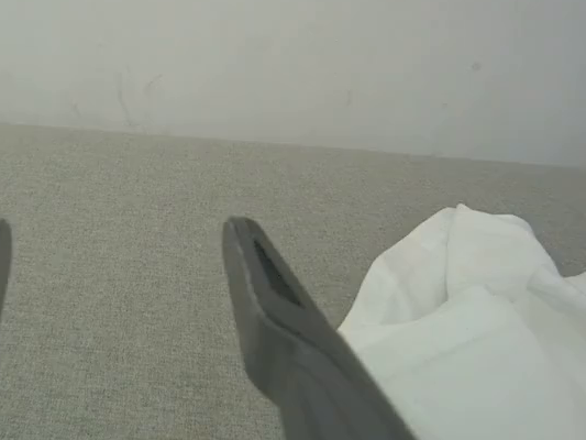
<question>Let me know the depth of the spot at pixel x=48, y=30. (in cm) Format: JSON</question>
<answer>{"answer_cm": 54.6}</answer>
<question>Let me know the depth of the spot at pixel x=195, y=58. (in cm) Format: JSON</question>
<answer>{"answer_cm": 59.4}</answer>
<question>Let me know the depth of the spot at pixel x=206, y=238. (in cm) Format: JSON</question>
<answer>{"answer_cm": 35.6}</answer>
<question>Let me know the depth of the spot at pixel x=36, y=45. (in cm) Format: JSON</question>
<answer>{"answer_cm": 55.6}</answer>
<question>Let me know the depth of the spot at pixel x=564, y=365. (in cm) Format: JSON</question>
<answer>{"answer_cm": 26.2}</answer>
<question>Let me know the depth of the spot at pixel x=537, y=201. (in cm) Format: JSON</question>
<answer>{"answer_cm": 46.2}</answer>
